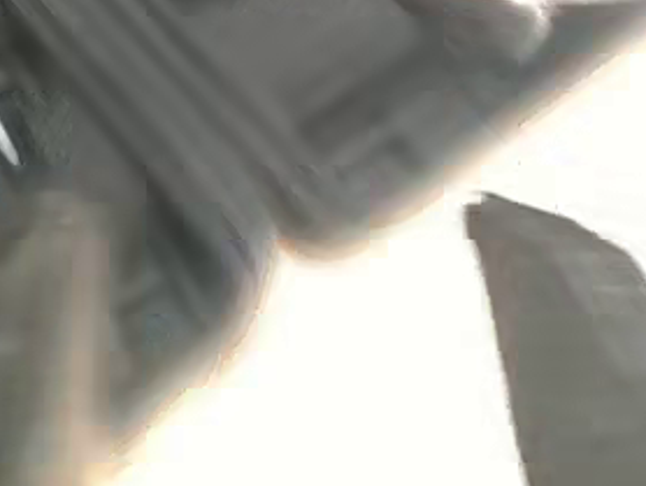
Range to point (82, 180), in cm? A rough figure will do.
The camera is 17 cm from point (82, 180).

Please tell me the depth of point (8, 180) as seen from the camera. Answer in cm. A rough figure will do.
Its depth is about 17 cm.

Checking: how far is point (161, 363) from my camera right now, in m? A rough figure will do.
I'd say 0.17 m.

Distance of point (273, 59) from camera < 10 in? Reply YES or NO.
YES

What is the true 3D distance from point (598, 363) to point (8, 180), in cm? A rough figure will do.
About 13 cm apart.

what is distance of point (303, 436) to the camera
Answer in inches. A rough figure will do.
Looks like 7 in.

